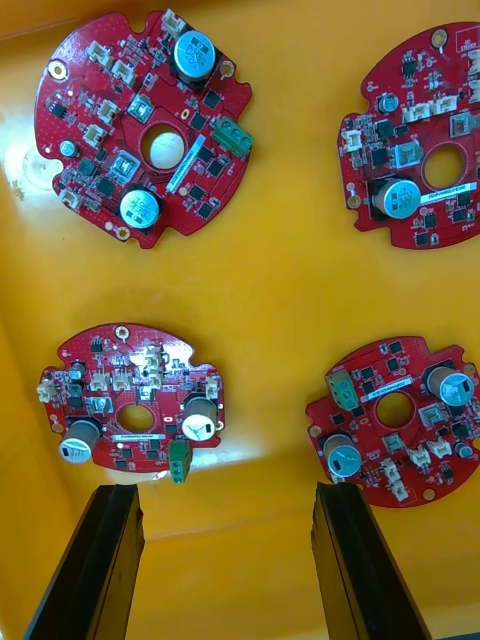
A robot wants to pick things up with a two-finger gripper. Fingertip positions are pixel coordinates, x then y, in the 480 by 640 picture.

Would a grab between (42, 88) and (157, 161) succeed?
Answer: Yes

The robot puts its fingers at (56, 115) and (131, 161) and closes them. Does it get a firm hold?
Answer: Yes

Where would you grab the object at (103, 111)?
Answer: [[71, 103], [132, 145]]

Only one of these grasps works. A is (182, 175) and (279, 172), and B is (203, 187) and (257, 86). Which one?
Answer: B

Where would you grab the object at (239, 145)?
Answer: [[211, 170], [250, 108]]

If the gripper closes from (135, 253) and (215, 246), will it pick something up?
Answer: No

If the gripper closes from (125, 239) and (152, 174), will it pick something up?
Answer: Yes

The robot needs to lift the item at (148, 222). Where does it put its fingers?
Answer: [[119, 169], [161, 245]]

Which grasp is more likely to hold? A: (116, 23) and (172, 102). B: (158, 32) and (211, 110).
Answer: B

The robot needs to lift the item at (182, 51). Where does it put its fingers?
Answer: [[143, 53], [236, 77]]

